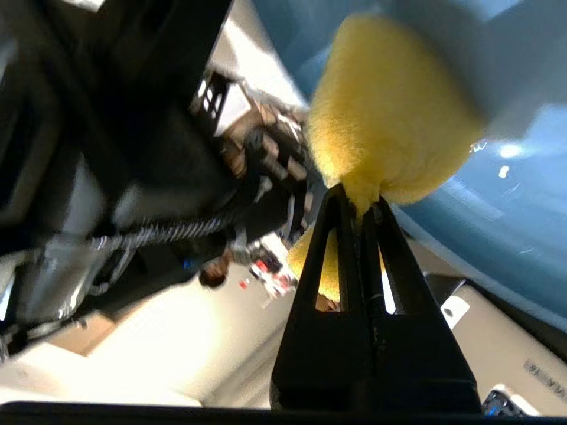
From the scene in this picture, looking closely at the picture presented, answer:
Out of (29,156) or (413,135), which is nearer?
(413,135)

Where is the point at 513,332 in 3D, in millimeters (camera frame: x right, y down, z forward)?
(191, 100, 297)

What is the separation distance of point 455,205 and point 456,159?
5.9 centimetres

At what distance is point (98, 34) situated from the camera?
13.7 centimetres

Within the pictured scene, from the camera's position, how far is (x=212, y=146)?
0.155 metres

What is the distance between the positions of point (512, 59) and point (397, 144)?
43 millimetres

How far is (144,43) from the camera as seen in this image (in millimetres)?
132

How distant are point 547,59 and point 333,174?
70 mm

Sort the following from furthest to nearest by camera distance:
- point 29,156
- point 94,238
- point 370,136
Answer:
point 94,238 > point 29,156 > point 370,136

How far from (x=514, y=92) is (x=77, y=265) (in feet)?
0.652

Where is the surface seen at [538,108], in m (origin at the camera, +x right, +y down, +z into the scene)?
(0.083, -0.034, 0.115)

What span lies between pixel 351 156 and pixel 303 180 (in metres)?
0.325

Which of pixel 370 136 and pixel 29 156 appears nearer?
pixel 370 136

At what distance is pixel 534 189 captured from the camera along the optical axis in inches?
5.45

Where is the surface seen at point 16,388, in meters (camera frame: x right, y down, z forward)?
(-1.833, 1.217, 2.774)

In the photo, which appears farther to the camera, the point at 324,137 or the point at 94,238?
the point at 94,238

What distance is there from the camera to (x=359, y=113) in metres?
0.113

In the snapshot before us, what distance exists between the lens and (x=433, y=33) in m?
0.120

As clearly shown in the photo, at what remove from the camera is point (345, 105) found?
114mm

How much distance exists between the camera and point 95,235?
173 millimetres

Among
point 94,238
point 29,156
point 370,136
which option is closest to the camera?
point 370,136

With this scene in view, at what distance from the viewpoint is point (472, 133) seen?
12.7cm

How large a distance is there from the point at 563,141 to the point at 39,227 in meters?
0.202
